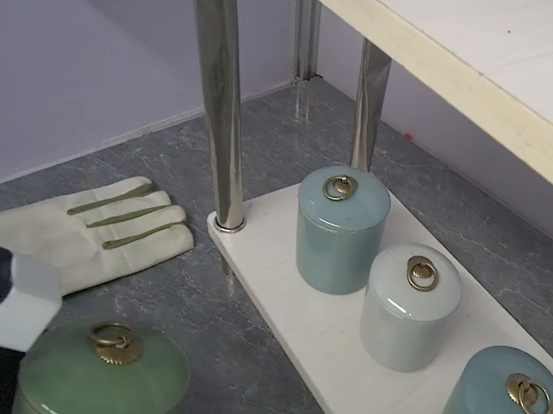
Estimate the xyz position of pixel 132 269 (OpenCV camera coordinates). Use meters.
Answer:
(-0.138, 0.061, 0.524)

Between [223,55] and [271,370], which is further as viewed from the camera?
[271,370]

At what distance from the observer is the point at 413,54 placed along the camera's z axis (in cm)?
15.9

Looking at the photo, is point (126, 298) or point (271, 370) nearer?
point (271, 370)

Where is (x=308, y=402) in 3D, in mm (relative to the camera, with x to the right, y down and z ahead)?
(32, 170, 420)

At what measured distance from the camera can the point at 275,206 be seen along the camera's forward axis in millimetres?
511

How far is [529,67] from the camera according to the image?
0.14 meters

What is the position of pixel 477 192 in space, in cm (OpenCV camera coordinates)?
(30.6, -2.2, 64.2)

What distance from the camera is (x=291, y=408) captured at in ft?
1.37

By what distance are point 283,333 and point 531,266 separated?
360 millimetres

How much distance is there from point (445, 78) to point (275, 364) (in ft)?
1.17

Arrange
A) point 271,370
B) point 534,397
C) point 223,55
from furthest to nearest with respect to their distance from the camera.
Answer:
point 271,370 > point 223,55 > point 534,397

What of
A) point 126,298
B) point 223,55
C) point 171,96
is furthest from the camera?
point 171,96

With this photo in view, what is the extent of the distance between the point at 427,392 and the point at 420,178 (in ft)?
1.22

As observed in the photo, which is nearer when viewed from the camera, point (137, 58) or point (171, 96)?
point (137, 58)

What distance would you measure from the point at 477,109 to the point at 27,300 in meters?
0.20

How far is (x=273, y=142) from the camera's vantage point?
703 millimetres

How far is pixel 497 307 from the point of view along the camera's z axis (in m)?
0.41

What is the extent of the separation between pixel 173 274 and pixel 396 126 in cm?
41.7

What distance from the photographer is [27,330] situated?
23.0 cm

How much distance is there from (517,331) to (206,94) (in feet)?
1.11

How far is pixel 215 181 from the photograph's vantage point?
425 mm

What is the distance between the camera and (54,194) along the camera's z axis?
612mm
